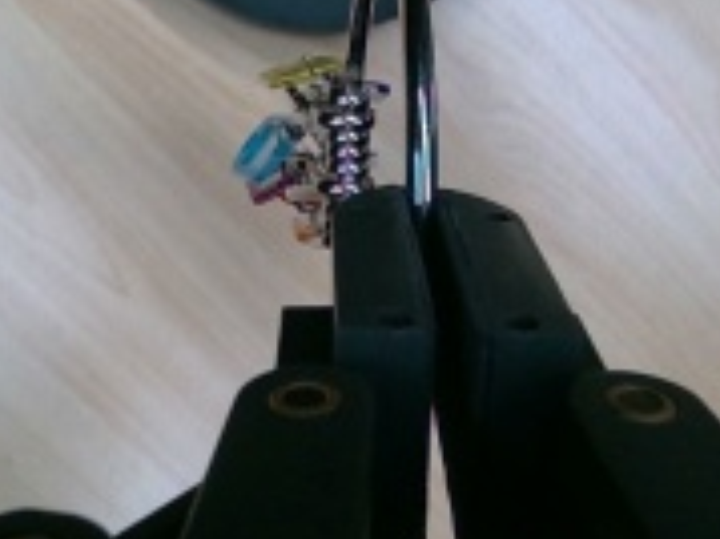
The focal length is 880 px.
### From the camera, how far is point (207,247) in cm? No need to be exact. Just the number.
34

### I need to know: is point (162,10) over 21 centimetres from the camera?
yes

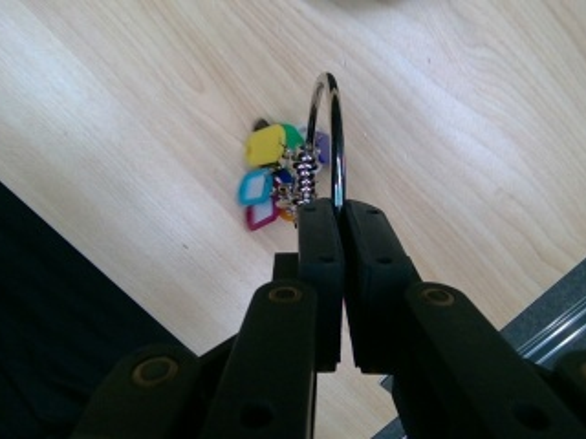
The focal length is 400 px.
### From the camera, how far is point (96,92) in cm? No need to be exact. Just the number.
25

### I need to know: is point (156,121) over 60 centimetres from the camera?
no

